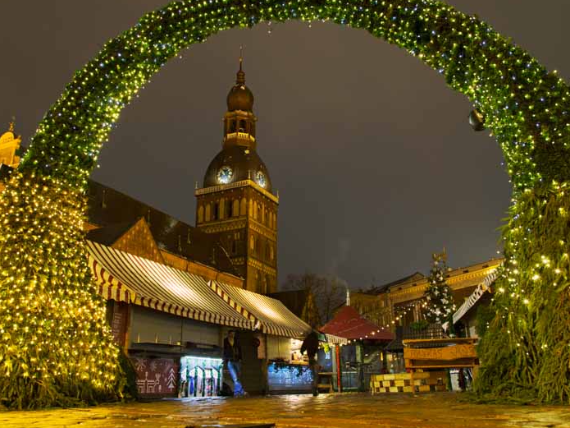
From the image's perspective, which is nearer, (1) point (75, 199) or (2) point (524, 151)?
(2) point (524, 151)

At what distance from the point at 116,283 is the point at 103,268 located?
66cm

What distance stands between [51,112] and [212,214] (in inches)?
2158

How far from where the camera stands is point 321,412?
4327 millimetres

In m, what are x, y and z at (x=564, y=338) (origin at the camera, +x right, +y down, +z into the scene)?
(2.98, 1.32, 4.79)

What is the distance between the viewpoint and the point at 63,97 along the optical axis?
25.3ft

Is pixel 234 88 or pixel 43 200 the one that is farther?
pixel 234 88

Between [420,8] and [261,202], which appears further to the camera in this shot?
[261,202]

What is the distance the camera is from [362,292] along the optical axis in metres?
70.0

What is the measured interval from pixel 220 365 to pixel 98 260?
5.49 metres

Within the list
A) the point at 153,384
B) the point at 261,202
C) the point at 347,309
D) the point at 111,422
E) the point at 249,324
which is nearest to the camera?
the point at 111,422

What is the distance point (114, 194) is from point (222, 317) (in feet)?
102

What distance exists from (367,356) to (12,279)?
658 inches

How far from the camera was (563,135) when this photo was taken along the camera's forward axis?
220 inches

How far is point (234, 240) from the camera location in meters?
59.1

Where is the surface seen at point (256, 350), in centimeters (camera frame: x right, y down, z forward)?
(-101, 480, 1623)

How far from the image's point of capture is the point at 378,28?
7.46 metres

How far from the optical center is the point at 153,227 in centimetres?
4291

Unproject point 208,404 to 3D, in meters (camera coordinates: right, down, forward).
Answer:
(-1.12, 2.79, 6.78)

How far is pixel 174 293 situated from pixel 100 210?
2757 centimetres

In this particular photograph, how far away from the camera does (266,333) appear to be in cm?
1534

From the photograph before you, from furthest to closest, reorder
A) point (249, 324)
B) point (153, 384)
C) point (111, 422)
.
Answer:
point (249, 324) → point (153, 384) → point (111, 422)

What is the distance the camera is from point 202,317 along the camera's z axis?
41.1 ft
